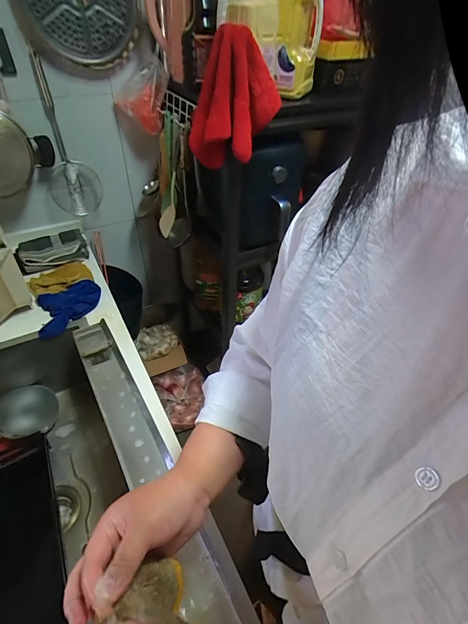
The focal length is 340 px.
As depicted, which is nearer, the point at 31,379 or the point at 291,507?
the point at 291,507

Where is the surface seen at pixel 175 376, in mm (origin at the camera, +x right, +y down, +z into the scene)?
(-274, 300, 1577)

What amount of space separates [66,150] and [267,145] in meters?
0.656

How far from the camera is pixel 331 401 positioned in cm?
23.3

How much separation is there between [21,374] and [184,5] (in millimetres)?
1302

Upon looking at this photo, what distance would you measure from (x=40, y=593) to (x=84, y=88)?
1.333m

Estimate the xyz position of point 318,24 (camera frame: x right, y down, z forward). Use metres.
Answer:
(0.213, -0.720, 0.847)

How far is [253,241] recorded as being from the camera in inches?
41.51

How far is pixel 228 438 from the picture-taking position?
0.387 metres

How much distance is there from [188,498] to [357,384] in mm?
221

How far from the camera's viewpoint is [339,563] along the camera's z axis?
217 mm

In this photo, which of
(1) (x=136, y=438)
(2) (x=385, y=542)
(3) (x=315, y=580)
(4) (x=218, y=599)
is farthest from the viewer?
(1) (x=136, y=438)

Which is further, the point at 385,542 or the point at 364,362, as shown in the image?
the point at 364,362

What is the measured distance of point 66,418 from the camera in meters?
0.910

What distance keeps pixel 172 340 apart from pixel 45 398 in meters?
0.707

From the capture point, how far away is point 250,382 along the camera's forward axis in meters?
0.419

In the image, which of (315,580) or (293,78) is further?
(293,78)

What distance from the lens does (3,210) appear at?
103.7cm

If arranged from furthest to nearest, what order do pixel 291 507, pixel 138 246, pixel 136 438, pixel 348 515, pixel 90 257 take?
pixel 138 246 > pixel 90 257 > pixel 136 438 > pixel 291 507 > pixel 348 515

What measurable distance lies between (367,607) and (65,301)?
88.6 centimetres

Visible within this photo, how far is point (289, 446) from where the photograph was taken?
0.268 m

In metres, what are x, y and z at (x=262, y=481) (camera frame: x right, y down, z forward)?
(0.033, 0.202, 0.402)

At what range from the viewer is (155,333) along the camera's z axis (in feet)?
5.141
